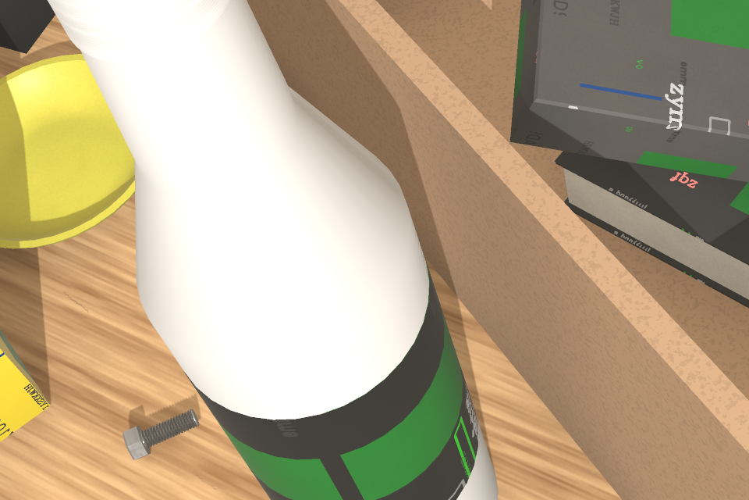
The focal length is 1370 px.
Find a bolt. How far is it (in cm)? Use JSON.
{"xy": [157, 433], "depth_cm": 42.4}
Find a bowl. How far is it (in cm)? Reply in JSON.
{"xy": [58, 154], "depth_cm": 50.0}
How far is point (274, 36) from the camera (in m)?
0.46
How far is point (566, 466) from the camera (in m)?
0.40
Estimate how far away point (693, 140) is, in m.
0.38
